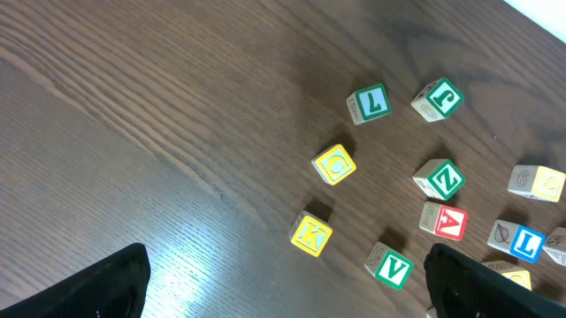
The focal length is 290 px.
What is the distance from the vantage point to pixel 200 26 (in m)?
0.29

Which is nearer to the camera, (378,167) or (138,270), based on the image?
(138,270)

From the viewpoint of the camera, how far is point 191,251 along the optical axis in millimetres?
292

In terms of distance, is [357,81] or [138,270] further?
[357,81]

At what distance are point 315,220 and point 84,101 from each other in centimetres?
26.0

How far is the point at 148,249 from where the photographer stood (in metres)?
0.29

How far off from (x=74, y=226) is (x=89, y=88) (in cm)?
14.0

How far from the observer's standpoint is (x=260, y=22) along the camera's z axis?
298 mm

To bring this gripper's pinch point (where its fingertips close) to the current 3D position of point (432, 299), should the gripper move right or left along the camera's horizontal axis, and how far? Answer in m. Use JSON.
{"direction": "right", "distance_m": 0.049}

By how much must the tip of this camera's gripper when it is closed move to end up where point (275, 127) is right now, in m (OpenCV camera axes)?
(-0.008, -0.067, 0.203)

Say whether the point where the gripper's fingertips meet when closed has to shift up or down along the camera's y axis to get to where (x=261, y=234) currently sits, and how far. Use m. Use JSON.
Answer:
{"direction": "down", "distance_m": 0.044}

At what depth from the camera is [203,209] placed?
29.3 cm

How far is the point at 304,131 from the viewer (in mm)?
299

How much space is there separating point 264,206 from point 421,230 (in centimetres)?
16.9

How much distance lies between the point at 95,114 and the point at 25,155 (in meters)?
0.08

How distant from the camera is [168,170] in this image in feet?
0.96

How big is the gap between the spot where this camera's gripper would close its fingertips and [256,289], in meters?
0.23

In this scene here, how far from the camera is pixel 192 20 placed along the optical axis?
0.967 ft

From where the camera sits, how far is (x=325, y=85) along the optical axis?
0.988 ft

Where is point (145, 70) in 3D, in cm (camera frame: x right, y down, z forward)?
(-14.2, -9.1, 29.2)

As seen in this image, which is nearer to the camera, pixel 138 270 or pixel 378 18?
pixel 138 270

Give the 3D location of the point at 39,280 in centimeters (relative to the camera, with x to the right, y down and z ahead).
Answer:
(-24.5, 12.1, 28.4)

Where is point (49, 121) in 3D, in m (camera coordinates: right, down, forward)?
(-0.237, -0.038, 0.286)

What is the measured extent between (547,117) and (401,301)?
25.8cm

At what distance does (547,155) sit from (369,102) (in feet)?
0.72
